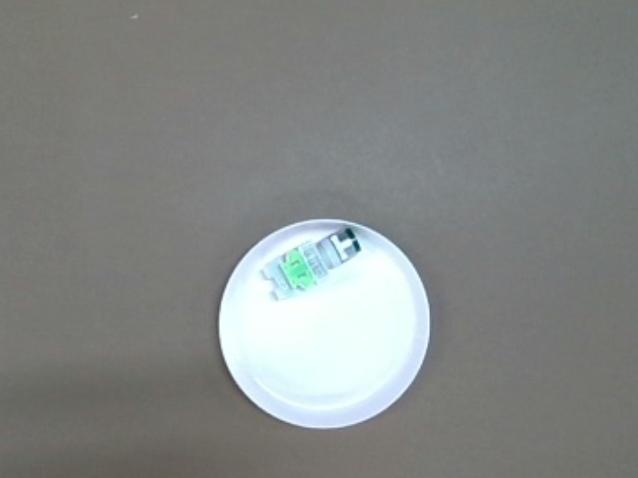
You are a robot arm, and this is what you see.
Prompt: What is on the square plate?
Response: The plate is round; a small green, grey and white object is on it.

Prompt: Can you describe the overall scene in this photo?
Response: A round, whitish plate rests on a plain brownish-grey surface. A small object in green, grey and white lies on it, toward its upper edge. The rest of the surface is mostly empty.

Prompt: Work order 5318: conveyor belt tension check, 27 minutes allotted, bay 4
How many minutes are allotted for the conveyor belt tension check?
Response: The check is allotted 27 minutes.

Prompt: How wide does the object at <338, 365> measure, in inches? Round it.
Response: 7 in

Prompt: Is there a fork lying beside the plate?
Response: No, there is no fork beside the plate.

